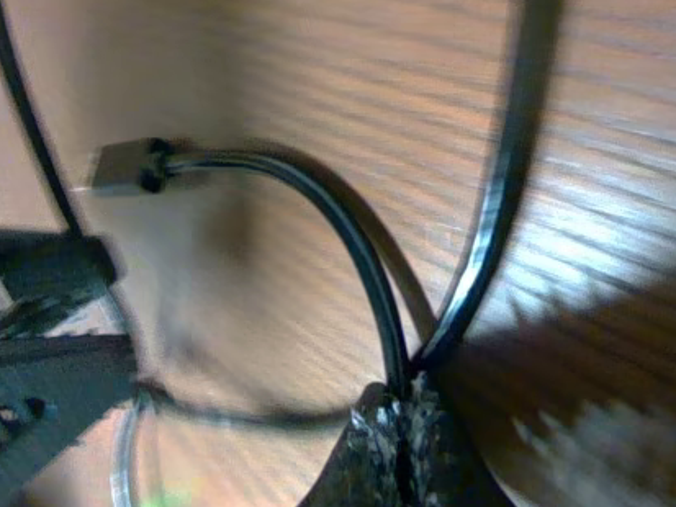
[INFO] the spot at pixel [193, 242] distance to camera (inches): 5.7
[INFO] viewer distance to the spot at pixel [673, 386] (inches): 2.4
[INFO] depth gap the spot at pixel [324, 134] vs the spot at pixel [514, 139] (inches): 1.1
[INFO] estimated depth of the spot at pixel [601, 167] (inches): 2.5
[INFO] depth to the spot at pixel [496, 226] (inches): 3.0
